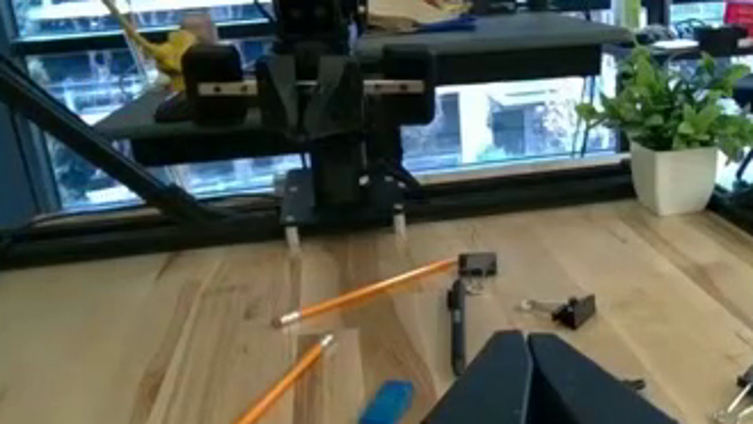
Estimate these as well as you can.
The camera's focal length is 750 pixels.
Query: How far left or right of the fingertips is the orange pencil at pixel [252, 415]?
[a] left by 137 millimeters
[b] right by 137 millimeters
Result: a
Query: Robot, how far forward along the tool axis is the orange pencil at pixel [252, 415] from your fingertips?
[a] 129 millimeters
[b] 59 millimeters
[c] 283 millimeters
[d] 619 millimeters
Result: c
